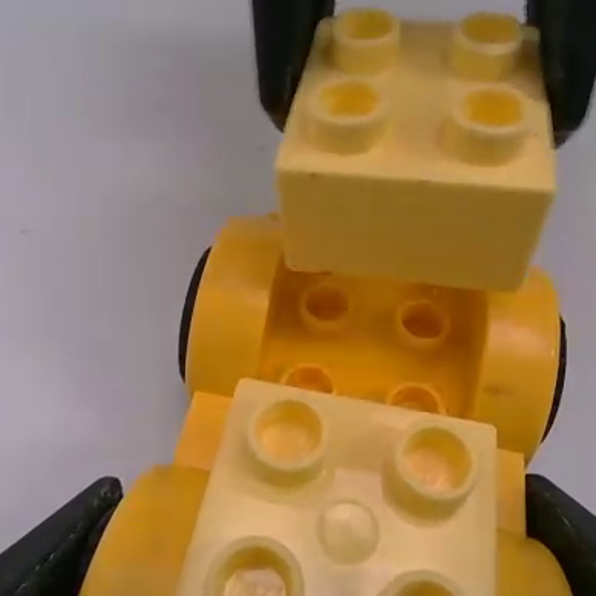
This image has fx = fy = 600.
(1) In this picture, the black wheels @ (559, 388) is left of the gripper or right?
Solution: Right
(2) Determine whether the seated yellow block @ (345, 524) is within 60mm of the end-effector fingertips. (yes/no)
Solution: Yes
(3) lateral delta fingertips to the held yellow block @ (411, 222)
Solution: 12mm to the right
(4) Along the gripper's pointing direction, how far is the fingertip plane from the black wheels @ (559, 388)?
Solution: 10mm
(5) What's the vertical misalignment between the gripper heading and the held yellow block @ (411, 222), seen in the wrist cam?
Solution: 48mm up
